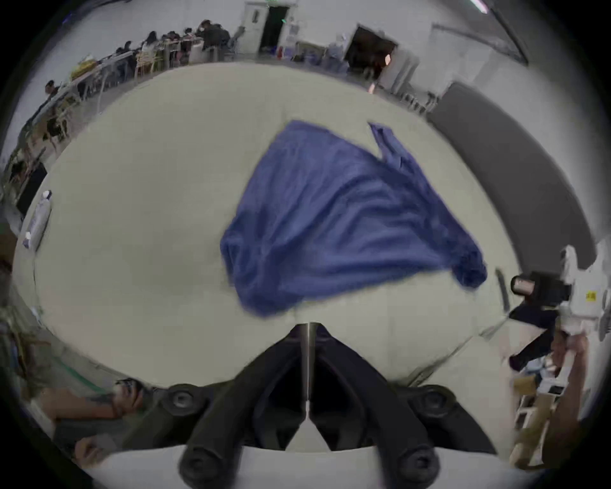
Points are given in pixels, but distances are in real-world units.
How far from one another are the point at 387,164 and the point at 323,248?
0.328 m

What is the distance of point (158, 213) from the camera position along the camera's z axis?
203 mm

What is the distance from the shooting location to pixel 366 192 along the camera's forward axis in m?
0.311

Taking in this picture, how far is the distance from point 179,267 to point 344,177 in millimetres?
294

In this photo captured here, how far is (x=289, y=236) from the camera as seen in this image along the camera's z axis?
0.243 meters

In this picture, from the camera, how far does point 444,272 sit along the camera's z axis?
31.1 cm

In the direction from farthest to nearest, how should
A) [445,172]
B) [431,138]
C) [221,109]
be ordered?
[431,138] → [445,172] → [221,109]

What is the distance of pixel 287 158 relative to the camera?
32.0cm

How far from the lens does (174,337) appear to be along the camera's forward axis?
0.500ft

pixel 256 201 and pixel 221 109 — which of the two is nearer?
pixel 256 201

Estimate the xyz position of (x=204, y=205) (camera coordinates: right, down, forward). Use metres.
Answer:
(-0.144, -0.056, 0.229)

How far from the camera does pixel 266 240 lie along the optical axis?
23.5 cm

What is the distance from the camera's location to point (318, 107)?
0.495m

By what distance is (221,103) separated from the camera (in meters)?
0.378

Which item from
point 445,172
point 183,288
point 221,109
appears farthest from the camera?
point 445,172

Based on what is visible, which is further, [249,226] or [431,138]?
[431,138]

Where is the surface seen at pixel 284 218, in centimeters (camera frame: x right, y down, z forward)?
(-3.0, -3.8, 25.6)

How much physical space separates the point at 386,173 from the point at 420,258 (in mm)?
213

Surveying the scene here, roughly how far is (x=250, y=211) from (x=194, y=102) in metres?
0.466

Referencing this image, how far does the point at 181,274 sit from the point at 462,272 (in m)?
0.537

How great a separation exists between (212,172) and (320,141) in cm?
25.3

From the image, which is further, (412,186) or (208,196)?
(412,186)

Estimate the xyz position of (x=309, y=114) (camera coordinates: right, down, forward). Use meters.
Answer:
(0.011, -0.389, 0.448)
